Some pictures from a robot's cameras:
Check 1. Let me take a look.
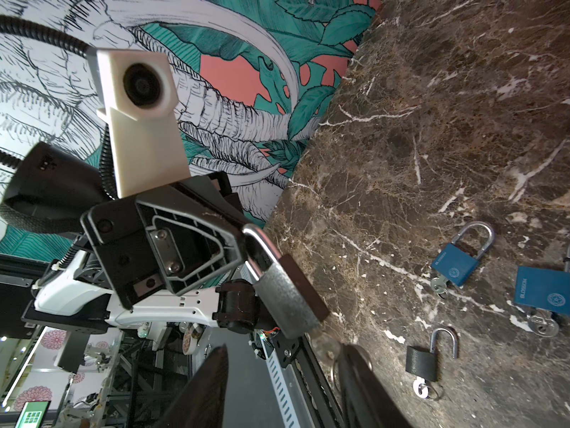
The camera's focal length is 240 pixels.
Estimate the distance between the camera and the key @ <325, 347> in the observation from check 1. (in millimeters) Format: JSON {"answer_mm": 410}
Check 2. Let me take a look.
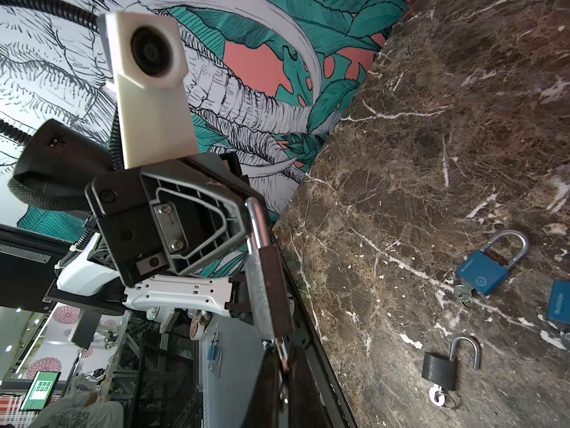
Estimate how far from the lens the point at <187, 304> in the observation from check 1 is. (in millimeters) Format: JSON {"answer_mm": 437}
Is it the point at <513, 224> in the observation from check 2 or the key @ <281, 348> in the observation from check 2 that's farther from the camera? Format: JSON {"answer": "point at <513, 224> in the observation from check 2"}
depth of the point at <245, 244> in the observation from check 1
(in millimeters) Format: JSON {"answer_mm": 111}
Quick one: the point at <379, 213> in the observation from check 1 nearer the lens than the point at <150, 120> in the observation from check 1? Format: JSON {"answer": false}
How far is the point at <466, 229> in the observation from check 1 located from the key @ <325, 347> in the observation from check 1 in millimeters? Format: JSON {"answer_mm": 276}
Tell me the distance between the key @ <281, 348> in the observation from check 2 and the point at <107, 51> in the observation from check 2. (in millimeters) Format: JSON {"answer_mm": 166}
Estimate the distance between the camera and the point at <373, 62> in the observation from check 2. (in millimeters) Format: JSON {"answer_mm": 612}
